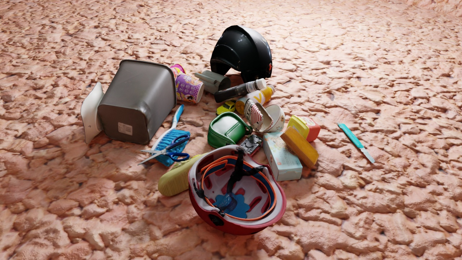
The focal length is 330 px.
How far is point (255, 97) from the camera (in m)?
1.210
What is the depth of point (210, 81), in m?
1.243
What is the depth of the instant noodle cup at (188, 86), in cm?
124.4
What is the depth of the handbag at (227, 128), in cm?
107.5
